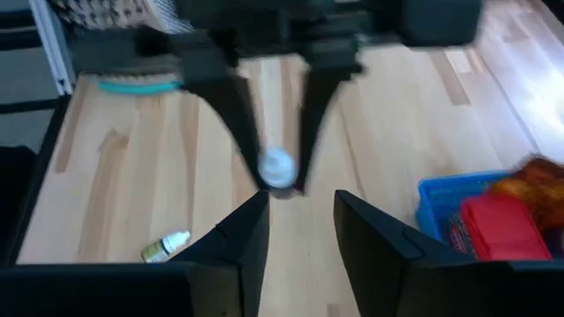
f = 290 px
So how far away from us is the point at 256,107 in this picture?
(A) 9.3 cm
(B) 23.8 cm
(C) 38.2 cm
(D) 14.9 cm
(C)
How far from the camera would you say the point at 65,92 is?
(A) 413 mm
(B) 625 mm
(A)
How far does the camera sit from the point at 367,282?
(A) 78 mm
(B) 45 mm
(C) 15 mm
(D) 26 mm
(A)
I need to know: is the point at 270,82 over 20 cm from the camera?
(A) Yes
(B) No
(A)
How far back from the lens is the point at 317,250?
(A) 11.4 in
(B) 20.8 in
(A)
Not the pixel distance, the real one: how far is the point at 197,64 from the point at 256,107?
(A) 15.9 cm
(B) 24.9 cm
(B)
